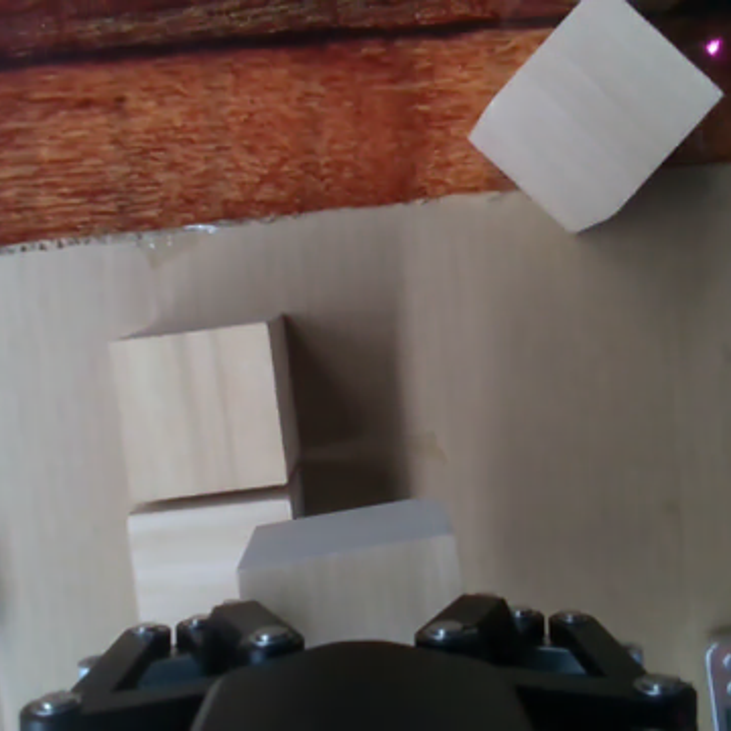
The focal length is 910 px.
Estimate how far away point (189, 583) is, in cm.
34.0
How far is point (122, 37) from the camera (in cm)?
38.1
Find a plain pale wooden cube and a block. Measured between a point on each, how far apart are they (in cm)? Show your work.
Plain pale wooden cube: pixel (204, 392), depth ≈ 33.2 cm
Block: pixel (593, 112), depth ≈ 32.9 cm
Gap in the image plane ≈ 17.3 cm
Depth gap = 33.2 - 32.9 = 0.3 cm
Distance = sqrt(gap in the image plane^2 + depth gap^2) = sqrt(17.3^2 + 0.3^2) = 17.3 cm
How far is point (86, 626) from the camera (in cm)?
40.3
